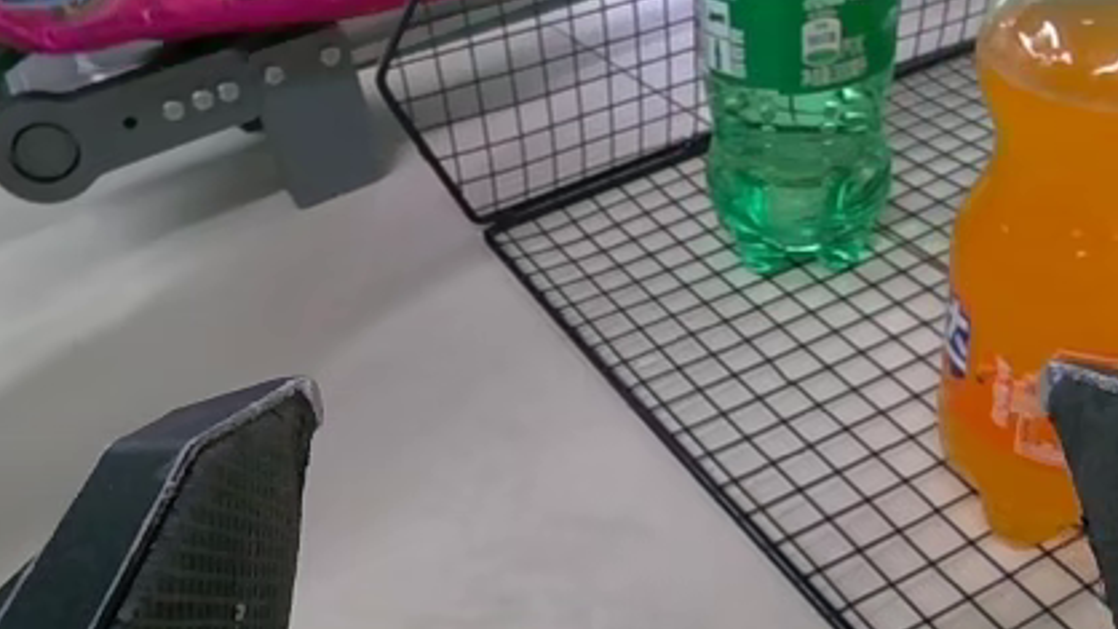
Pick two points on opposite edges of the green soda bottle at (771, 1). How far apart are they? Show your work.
Real size ≈ 6.0 cm
Endpoints: (702, 1), (900, 1)
Size in pixels = 900 - 702 = 198 px
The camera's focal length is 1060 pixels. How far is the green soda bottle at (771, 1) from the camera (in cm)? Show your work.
Distance = focal length * real size / size in pixels = 1060 * 6.0 / 198 = 32.1 cm
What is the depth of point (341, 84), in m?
0.428
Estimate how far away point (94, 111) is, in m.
0.385
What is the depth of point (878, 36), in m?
0.322
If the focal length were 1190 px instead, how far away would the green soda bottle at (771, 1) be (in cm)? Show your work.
Distance = focal length * real size / size in pixels = 1190 * 6.0 / 198 = 36.1 cm
